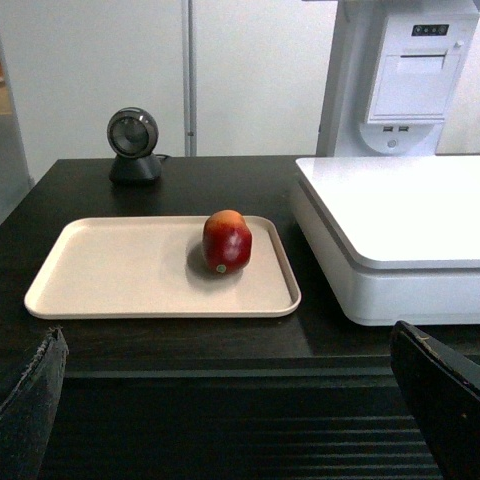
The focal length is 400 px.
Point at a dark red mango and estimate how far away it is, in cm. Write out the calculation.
Location: (228, 241)
Edge pixels: (202, 241), (251, 241)
Apparent size = 251 − 202 = 49 px
True size ≈ 5.8 cm
Depth = focal length × true size / apparent size = 400 × 5.8 / 49 = 47.3 cm
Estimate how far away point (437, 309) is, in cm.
37.6
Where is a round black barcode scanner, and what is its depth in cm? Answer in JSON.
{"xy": [133, 143], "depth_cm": 72.8}
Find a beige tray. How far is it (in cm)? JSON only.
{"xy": [122, 275], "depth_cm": 50.0}
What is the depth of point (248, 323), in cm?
42.3
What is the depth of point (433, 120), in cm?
60.8
